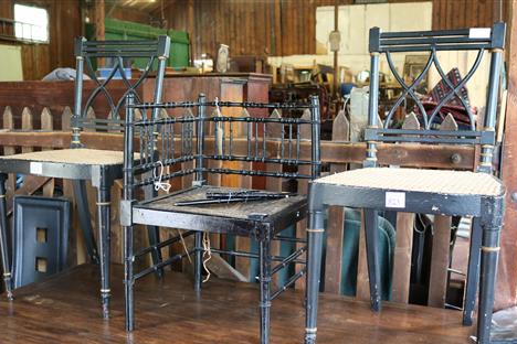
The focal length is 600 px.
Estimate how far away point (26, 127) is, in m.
3.150
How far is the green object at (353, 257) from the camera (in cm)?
251.0
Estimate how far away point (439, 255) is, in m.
2.283
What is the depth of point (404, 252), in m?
2.316
